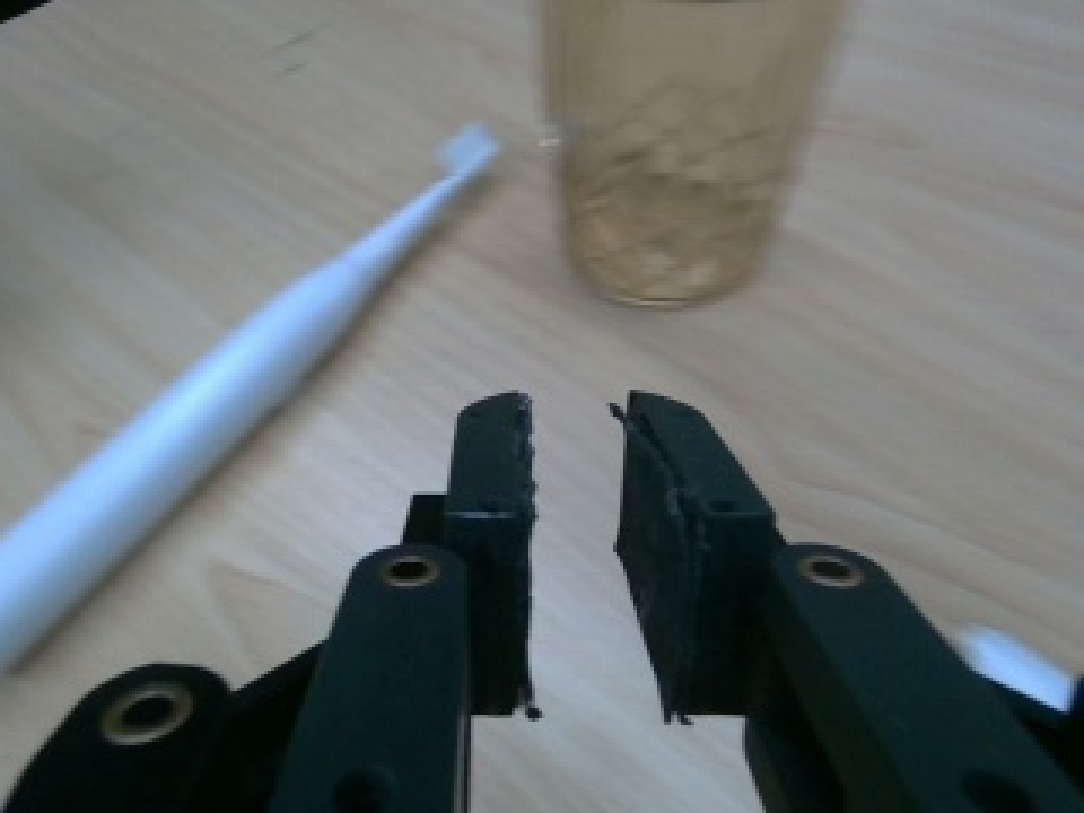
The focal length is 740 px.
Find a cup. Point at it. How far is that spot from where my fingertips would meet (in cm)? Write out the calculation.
Where the fingertips would meet: pixel (568, 449), depth ≈ 11.2 cm
Cup: pixel (682, 76), depth ≈ 17.8 cm
Forward = object depth − fingertip depth = 17.8 − 11.2 = 6.6 cm
Right of the fingertips ≈ 3.3 cm
Down from the fingertips ≈ -8.6 cm
Total distance = √(forward² + right² + down²) = √(6.6² + 3.3² + (-8.6)²) = 11.3 cm
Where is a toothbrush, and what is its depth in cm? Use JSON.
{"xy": [1, 604], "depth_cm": 17.8}
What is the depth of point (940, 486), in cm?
19.7
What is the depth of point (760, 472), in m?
0.20
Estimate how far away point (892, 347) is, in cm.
22.5
